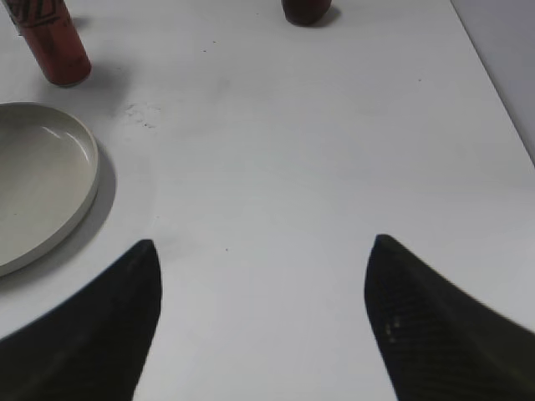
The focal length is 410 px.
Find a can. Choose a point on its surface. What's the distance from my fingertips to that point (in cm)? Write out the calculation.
Where the fingertips would meet: at (265, 271), depth ≈ 12.1 cm
Can: at (58, 46), depth ≈ 49.9 cm
Ahead = object depth − fingertip depth = 49.9 − 12.1 = 37.8 cm
Right of the fingertips ≈ -25.4 cm
Down from the fingertips ≈ -19.3 cm
Straight-line distance = √(ahead² + right² + down²) = √(37.8² + (-25.4)² + (-19.3)²) = 49.5 cm
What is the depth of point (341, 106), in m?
0.495
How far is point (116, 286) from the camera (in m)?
0.089
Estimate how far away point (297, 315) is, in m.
0.343
